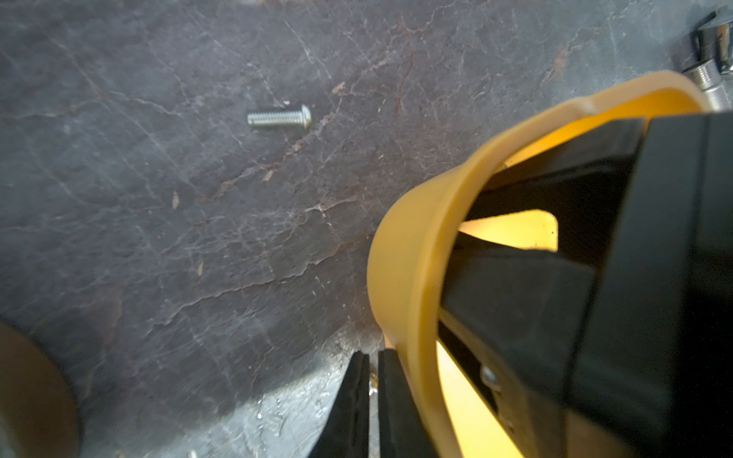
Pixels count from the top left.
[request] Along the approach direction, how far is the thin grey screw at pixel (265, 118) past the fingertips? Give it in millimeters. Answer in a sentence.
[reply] Looking down the gripper's axis, the fingertips are behind the thin grey screw at pixel (265, 118) by 48 millimeters.
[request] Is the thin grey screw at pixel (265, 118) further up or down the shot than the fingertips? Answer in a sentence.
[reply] In the shot, the thin grey screw at pixel (265, 118) appears further up.
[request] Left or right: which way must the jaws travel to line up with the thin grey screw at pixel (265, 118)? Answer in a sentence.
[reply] For alignment with the thin grey screw at pixel (265, 118), the direction of travel is left.
